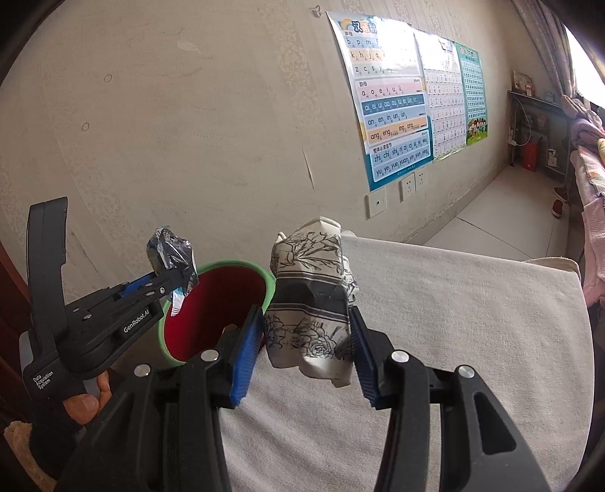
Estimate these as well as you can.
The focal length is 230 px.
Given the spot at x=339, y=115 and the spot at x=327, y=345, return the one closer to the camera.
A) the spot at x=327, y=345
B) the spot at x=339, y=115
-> A
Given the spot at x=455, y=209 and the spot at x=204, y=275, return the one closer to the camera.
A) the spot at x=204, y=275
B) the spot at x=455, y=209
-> A
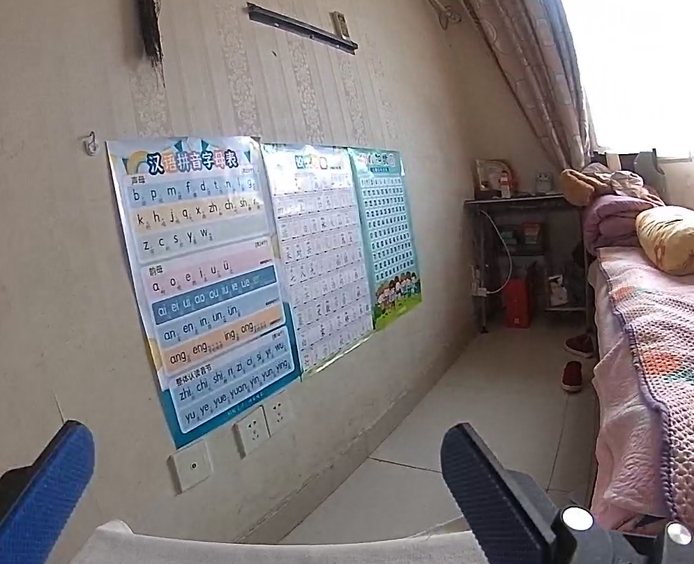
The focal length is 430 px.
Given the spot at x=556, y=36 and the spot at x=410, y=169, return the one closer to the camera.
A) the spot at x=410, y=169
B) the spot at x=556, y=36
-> A
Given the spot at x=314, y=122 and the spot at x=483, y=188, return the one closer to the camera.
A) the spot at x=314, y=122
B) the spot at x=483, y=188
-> A
